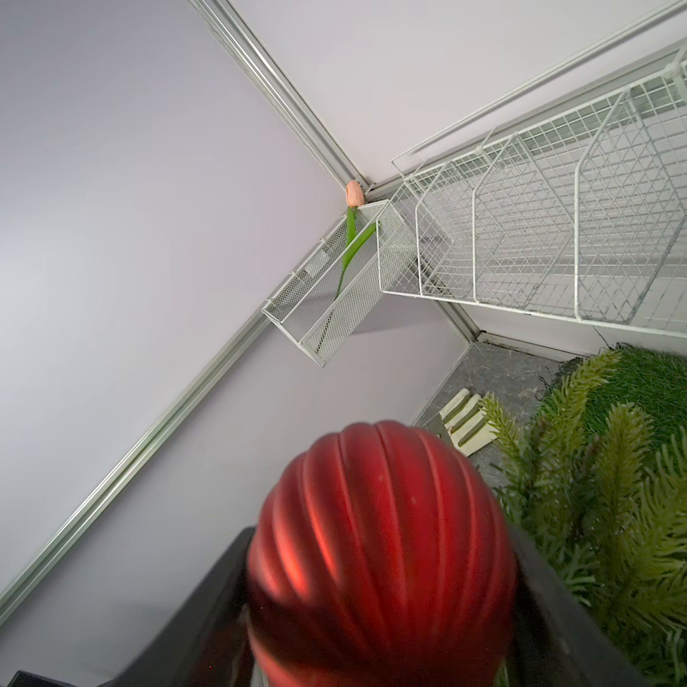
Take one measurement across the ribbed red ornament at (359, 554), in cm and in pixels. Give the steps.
Actual span ≈ 4.8 cm
Opposite edges: (248, 554), (512, 554)
Span in the image = 512 − 248 = 264 px
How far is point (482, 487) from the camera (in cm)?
7.6
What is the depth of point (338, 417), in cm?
80.4
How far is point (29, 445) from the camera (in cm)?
60.7
